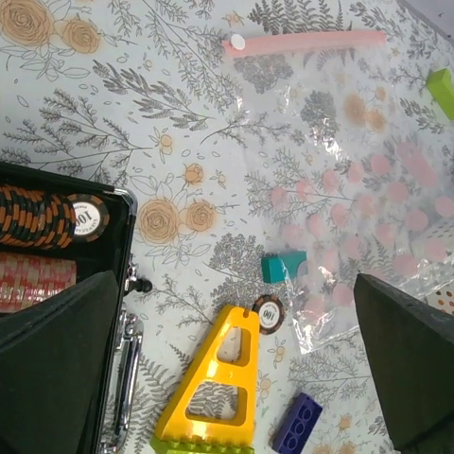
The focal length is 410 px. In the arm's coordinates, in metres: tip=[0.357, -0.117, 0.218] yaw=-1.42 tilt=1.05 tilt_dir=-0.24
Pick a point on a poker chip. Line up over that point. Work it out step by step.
Poker chip: at (269, 307)
Where the gripper would land: (90, 267)
Error right in the image ≈ 0.174 m
Error up in the image ≈ -0.044 m
Image right, in the arm's axes = (cos(yaw), sin(yaw)) = (cos(-1.42), sin(-1.42)) = (0.150, -0.989)
Image up, in the arm's axes = (-sin(yaw), cos(yaw)) = (0.989, 0.150)
Move = error right × image right + error up × image up = 0.174 × (0.150, -0.989) + (-0.044) × (0.989, 0.150) = (-0.017, -0.179) m
Target = tip + move = (0.357, -0.117) + (-0.017, -0.179) = (0.340, -0.296) m
Length of the move = √((-0.017)² + (-0.179)²) = 0.180 m
Lined up to begin with (within 0.02 m)? 0.180 ≥ 0.02, so no
